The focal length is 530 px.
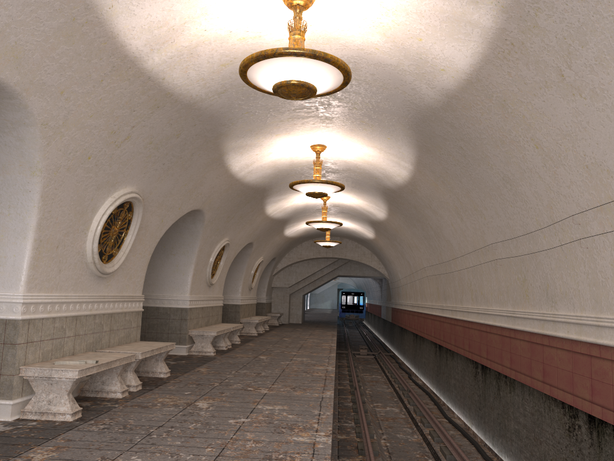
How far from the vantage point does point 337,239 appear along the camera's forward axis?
23849 millimetres

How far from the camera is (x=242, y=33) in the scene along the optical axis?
213 inches

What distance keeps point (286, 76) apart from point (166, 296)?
7.82 m

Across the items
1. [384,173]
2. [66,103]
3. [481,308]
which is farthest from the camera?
[384,173]

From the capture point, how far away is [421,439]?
9.43 m

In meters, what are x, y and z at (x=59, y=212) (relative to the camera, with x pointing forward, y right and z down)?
(5.71, -2.65, -0.19)

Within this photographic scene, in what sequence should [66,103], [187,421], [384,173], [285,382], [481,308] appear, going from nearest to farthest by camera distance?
[66,103] → [187,421] → [285,382] → [481,308] → [384,173]

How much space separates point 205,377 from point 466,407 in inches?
205

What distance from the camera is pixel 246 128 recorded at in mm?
8046

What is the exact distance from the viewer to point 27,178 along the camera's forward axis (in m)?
5.16

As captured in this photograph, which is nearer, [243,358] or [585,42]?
[585,42]

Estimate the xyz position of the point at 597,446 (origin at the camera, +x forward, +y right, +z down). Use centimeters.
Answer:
(512, 280, 207)

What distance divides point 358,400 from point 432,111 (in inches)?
271

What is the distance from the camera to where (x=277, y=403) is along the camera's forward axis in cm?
651

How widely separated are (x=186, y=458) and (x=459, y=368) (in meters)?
7.99

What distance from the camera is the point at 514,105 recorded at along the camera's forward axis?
505cm

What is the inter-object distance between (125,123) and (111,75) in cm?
90

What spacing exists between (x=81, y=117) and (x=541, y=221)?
16.3 ft

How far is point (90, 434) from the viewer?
4.78m

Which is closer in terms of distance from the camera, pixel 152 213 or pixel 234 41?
pixel 234 41

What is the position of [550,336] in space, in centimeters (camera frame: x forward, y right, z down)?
(607, 278, 121)

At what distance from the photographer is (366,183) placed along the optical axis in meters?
11.9

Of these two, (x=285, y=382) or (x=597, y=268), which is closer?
(x=597, y=268)
